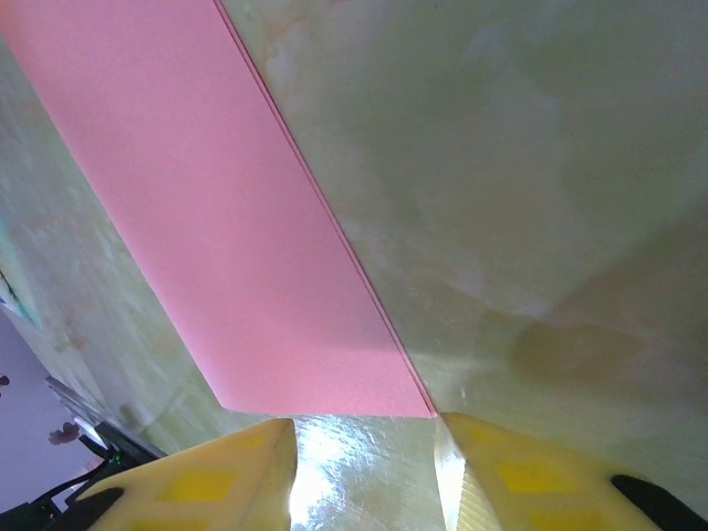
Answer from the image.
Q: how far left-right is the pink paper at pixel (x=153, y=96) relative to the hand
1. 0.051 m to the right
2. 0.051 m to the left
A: 2
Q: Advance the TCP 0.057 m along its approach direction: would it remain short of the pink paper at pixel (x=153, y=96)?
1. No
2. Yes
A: 1
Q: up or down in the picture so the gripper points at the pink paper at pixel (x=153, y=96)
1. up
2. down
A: 1
